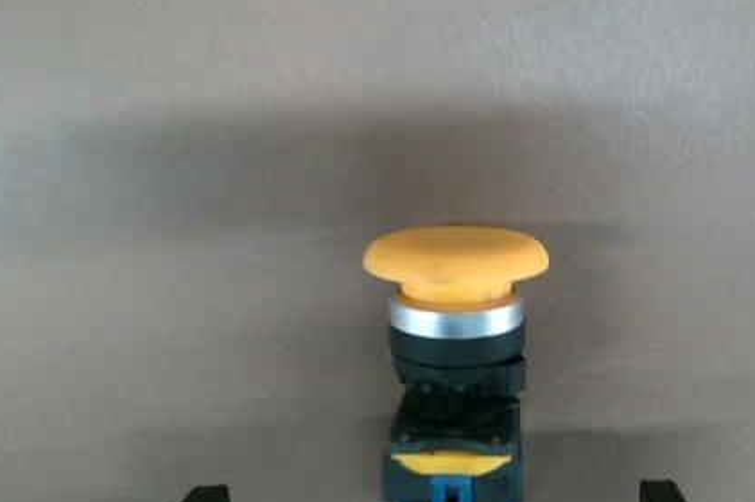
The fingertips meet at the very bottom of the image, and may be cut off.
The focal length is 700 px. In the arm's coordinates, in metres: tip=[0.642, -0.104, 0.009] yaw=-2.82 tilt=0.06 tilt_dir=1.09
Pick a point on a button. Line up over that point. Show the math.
Button: pixel (451, 404)
Going straight down, the gripper lands at: (435, 495)
Offset right in the image ≈ 0.005 m
Offset up in the image ≈ 0.028 m
Image right, in the arm's axes = (cos(yaw), sin(yaw)) = (cos(-2.82), sin(-2.82)) = (-0.949, -0.316)
Image up, in the arm's axes = (-sin(yaw), cos(yaw)) = (0.316, -0.949)
Move = offset right * image right + offset up * image up = 0.005 * (-0.949, -0.316) + 0.028 * (0.316, -0.949) = (0.004, -0.028) m
Target = tip + move = (0.642, -0.104) + (0.004, -0.028) = (0.646, -0.132) m
Distance to move = sqrt(0.004^2 + (-0.028)^2) = 0.028 m
Already lined up (within 0.02 m)? 0.028 >= 0.02, so no
